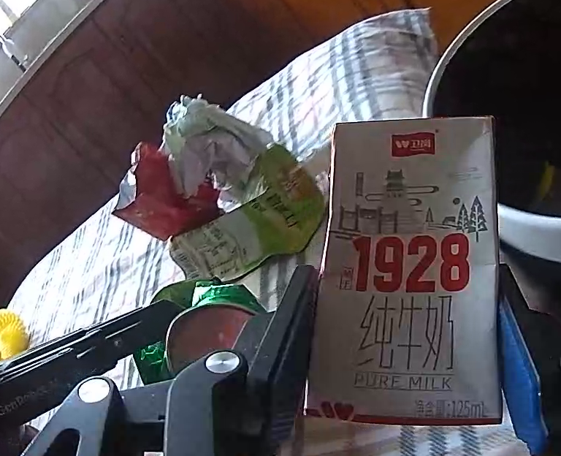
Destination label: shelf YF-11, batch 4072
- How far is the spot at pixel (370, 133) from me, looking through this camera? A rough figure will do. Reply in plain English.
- The depth is 12 cm.
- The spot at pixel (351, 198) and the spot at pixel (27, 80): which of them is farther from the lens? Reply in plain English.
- the spot at pixel (27, 80)
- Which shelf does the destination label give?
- YF-11
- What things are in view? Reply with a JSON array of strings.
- ["milk carton", "black gripper", "crumpled wrappers", "green and red item", "checked cloth", "round white-rimmed container", "yellow bumpy object"]
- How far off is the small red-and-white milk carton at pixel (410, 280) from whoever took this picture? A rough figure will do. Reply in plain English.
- About 10 cm.
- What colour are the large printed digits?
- Red
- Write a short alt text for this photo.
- A gripper holds a small carton of pure milk above a checked cloth with crumpled wrappers on it.
